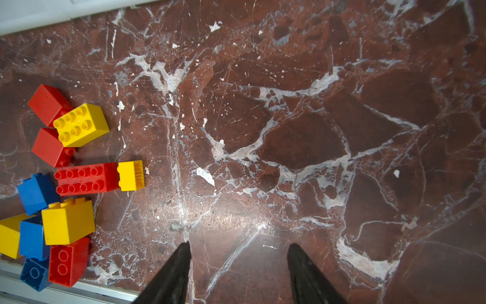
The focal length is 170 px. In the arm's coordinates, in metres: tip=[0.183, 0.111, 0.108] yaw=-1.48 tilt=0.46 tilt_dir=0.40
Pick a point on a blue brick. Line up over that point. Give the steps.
Blue brick: pixel (34, 238)
Where the gripper would land: (249, 196)
Error right in the picture ≈ -0.246 m
Error up in the picture ≈ -0.044 m
Picture right, in the arm's axes = (cos(yaw), sin(yaw)) = (cos(-1.48), sin(-1.48)) = (0.091, -0.996)
Picture up, in the arm's axes = (-sin(yaw), cos(yaw)) = (0.996, 0.091)
Move = error right * picture right + error up * picture up = -0.246 * (0.091, -0.996) + (-0.044) * (0.996, 0.091) = (-0.066, 0.241) m
Goal = tip + move = (0.183, 0.111) + (-0.066, 0.241) = (0.117, 0.352) m
Distance to move = sqrt((-0.066)^2 + 0.241^2) = 0.250 m
Already lined up (within 0.02 m)? 0.250 >= 0.02, so no
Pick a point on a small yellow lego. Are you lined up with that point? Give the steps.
Small yellow lego: pixel (81, 126)
Where the gripper would land: (249, 196)
Error right in the picture ≈ -0.189 m
Error up in the picture ≈ 0.077 m
Picture right, in the arm's axes = (cos(yaw), sin(yaw)) = (cos(-1.48), sin(-1.48)) = (0.091, -0.996)
Picture up, in the arm's axes = (-sin(yaw), cos(yaw)) = (0.996, 0.091)
Move = error right * picture right + error up * picture up = -0.189 * (0.091, -0.996) + 0.077 * (0.996, 0.091) = (0.059, 0.195) m
Goal = tip + move = (0.183, 0.111) + (0.059, 0.195) = (0.242, 0.306) m
Distance to move = sqrt(0.059^2 + 0.195^2) = 0.204 m
Lined up (within 0.02 m)? 0.204 >= 0.02, so no
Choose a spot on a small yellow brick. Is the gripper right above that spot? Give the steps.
Small yellow brick: pixel (130, 169)
Where the gripper would land: (249, 196)
Error right in the picture ≈ -0.134 m
Error up in the picture ≈ 0.030 m
Picture right, in the arm's axes = (cos(yaw), sin(yaw)) = (cos(-1.48), sin(-1.48)) = (0.091, -0.996)
Picture up, in the arm's axes = (-sin(yaw), cos(yaw)) = (0.996, 0.091)
Move = error right * picture right + error up * picture up = -0.134 * (0.091, -0.996) + 0.030 * (0.996, 0.091) = (0.018, 0.136) m
Goal = tip + move = (0.183, 0.111) + (0.018, 0.136) = (0.201, 0.247) m
Distance to move = sqrt(0.018^2 + 0.136^2) = 0.137 m
Lined up (within 0.02 m)? 0.137 >= 0.02, so no
